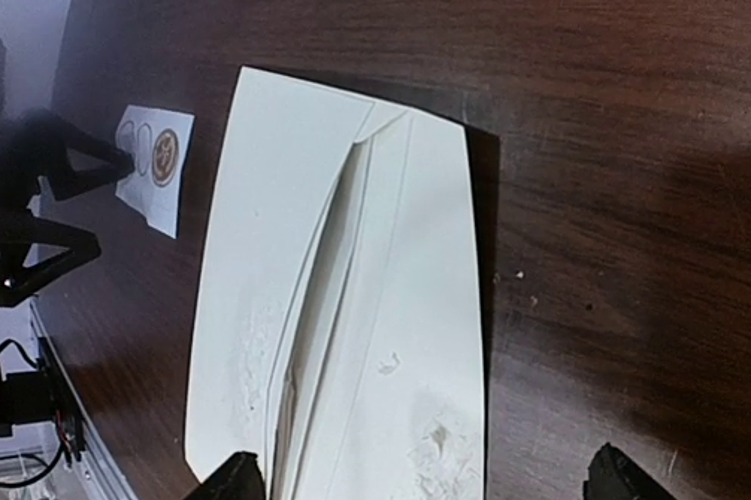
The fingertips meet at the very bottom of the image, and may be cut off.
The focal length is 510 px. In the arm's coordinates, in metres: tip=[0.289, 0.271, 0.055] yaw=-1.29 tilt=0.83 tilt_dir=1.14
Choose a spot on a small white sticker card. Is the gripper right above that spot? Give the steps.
Small white sticker card: pixel (153, 133)
Spot straight below the gripper: (527, 425)
Offset right in the picture ~ -0.231 m
Offset up in the picture ~ 0.121 m
Picture right, in the arm's axes = (cos(yaw), sin(yaw)) = (cos(-1.29), sin(-1.29)) = (0.277, -0.961)
Picture up, in the arm's axes = (-sin(yaw), cos(yaw)) = (0.961, 0.277)
Move = offset right * picture right + offset up * picture up = -0.231 * (0.277, -0.961) + 0.121 * (0.961, 0.277) = (0.052, 0.256) m
New position = tip + move = (0.289, 0.271) + (0.052, 0.256) = (0.341, 0.527) m
Length of the move = sqrt(0.052**2 + 0.256**2) = 0.261 m
Lined up (within 0.02 m)? 0.261 >= 0.02, so no
